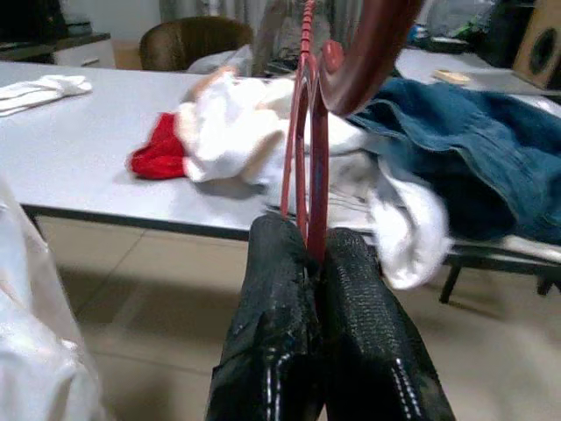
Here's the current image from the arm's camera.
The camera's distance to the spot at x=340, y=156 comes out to three hundred seventy-one millimetres.
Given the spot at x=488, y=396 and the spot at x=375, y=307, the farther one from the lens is the spot at x=488, y=396.
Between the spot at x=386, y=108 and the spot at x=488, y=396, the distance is nine hundred thirty millimetres.
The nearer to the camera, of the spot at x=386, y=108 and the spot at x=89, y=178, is the spot at x=386, y=108.
